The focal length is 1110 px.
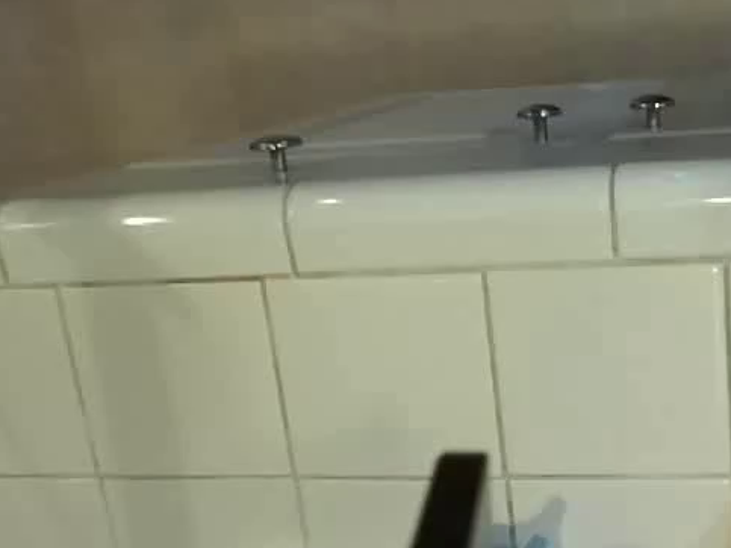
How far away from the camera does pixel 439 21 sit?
4.769ft

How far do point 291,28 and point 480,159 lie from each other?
1.011 meters

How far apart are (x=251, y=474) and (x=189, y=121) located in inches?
42.61

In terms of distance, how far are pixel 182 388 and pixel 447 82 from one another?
94.7cm

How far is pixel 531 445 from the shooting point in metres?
0.529

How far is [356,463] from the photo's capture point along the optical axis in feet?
1.856

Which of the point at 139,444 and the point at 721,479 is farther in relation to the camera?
the point at 139,444

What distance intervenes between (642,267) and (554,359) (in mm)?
62

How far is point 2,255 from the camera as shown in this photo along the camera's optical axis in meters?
0.608

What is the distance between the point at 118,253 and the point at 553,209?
22.1 centimetres

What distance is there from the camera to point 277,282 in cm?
55.7

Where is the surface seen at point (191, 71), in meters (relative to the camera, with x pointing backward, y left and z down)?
(-1.593, 0.223, -0.267)

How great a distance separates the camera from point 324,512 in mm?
579

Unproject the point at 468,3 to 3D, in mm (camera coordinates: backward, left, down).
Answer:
(-1435, -133, -340)

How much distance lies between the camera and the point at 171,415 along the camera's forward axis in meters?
0.597

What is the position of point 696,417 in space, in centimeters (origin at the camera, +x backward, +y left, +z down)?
(-49.6, -15.3, 6.6)

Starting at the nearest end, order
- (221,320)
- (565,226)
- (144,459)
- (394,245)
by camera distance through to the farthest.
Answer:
(565,226) → (394,245) → (221,320) → (144,459)

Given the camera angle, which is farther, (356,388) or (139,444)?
(139,444)

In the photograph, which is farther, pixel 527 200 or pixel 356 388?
pixel 356 388

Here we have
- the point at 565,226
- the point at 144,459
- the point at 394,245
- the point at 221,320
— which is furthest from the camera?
the point at 144,459

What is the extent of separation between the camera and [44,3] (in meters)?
1.651

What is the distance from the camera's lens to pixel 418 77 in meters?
1.479

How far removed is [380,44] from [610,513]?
1.052 meters
